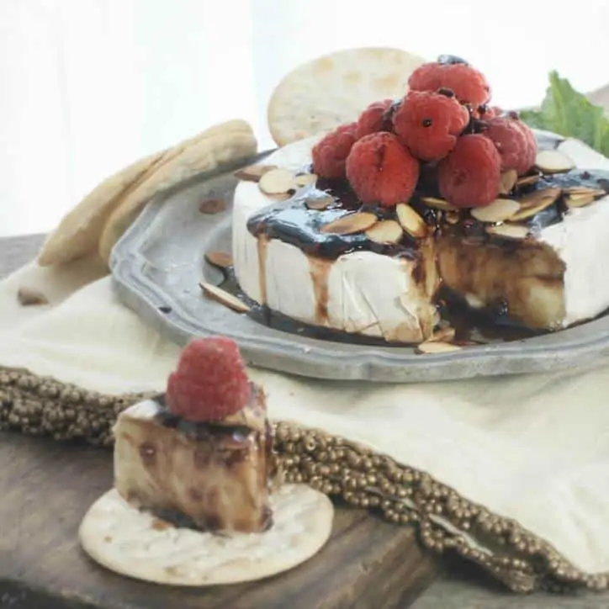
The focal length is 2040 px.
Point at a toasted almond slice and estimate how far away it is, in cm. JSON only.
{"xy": [351, 223], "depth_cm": 61.1}
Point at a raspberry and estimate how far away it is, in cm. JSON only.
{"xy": [209, 381], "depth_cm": 51.5}
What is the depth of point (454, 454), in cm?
54.2
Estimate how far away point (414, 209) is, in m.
0.620
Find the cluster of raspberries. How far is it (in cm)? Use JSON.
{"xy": [432, 139], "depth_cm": 60.8}
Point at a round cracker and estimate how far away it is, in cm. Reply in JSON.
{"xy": [205, 550], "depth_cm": 51.6}
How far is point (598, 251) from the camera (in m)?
0.624
